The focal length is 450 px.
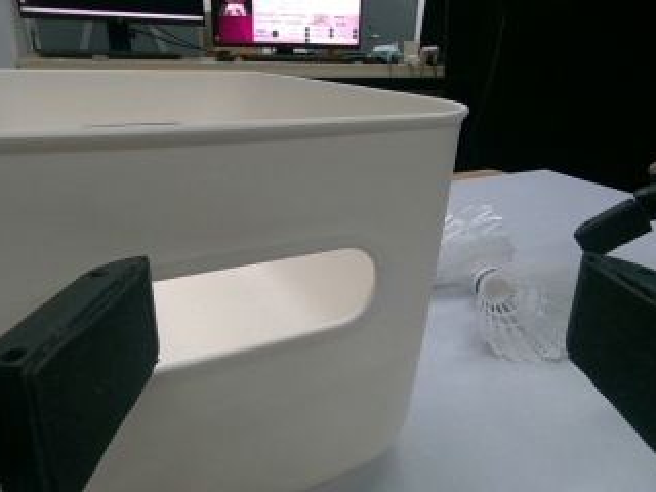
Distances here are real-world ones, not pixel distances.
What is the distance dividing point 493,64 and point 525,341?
4.500ft

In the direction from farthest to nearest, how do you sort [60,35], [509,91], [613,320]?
1. [60,35]
2. [509,91]
3. [613,320]

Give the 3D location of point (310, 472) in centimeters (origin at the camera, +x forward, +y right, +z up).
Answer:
(17.0, -0.7, -8.7)

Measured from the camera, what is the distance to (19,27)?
1277mm

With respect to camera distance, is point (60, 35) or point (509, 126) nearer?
point (509, 126)

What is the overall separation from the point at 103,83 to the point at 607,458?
0.36 metres

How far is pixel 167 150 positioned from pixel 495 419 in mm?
202

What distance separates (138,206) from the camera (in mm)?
99

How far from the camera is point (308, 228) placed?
0.12m

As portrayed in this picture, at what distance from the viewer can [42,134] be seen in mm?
86

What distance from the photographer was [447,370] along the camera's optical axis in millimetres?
255

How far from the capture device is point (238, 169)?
0.351 ft

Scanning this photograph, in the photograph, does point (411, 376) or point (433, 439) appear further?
point (433, 439)

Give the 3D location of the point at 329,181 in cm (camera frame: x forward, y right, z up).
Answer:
(12.1, 0.0, 1.8)

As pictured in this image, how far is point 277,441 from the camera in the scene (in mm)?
153

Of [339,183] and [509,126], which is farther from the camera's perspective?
[509,126]

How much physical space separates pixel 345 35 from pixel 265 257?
1.92 m

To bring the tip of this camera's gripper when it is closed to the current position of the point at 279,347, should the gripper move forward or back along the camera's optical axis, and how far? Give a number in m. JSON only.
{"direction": "forward", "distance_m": 0.022}

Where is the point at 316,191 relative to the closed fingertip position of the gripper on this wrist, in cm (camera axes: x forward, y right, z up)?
(0.7, -0.9, 2.2)

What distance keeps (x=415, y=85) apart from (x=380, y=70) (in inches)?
6.66

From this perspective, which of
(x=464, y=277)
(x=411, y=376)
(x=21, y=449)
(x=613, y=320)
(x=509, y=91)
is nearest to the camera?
(x=21, y=449)

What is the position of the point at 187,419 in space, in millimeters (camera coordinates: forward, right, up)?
(129, -41, -51)

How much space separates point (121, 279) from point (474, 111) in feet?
5.24

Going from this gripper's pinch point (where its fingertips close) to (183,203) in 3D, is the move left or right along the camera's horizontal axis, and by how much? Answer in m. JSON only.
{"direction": "left", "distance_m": 0.040}

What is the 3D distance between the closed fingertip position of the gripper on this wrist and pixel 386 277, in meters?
0.04

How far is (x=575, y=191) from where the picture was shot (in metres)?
0.60

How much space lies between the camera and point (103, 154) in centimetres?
9.2
